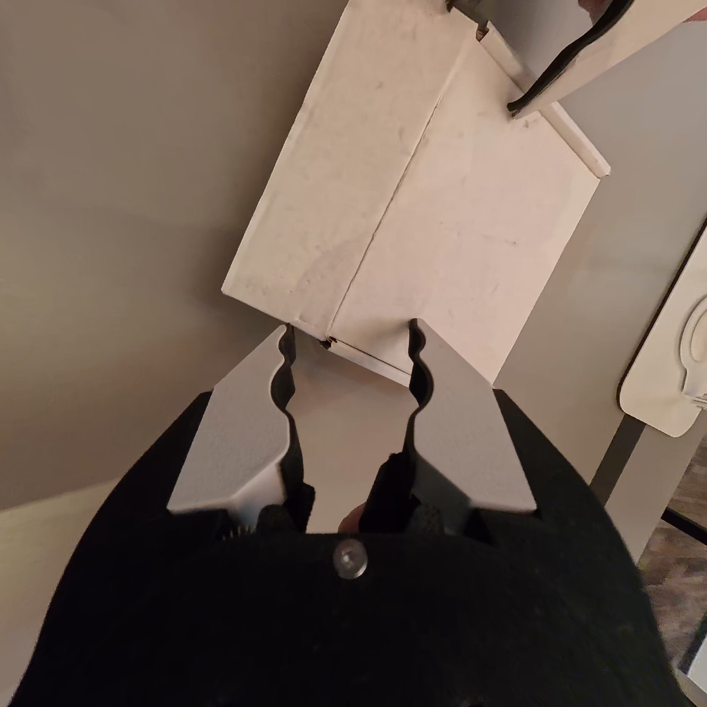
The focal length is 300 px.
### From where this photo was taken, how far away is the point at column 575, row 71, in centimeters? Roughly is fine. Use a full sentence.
The point at column 575, row 71 lies at roughly 12 centimeters from the camera.

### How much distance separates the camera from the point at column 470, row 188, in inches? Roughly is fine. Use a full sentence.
Along the camera's viewing axis, the point at column 470, row 188 is 6 inches out.

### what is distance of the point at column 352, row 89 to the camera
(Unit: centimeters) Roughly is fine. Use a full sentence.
The point at column 352, row 89 has a depth from the camera of 12 centimeters.

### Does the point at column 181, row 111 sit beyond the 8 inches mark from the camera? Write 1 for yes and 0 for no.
0

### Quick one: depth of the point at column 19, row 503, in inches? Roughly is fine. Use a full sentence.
Measured from the camera, the point at column 19, row 503 is 6 inches away.

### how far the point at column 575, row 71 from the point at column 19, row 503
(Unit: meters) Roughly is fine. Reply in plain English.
Straight-line distance, the point at column 575, row 71 to the point at column 19, row 503: 0.33 meters.

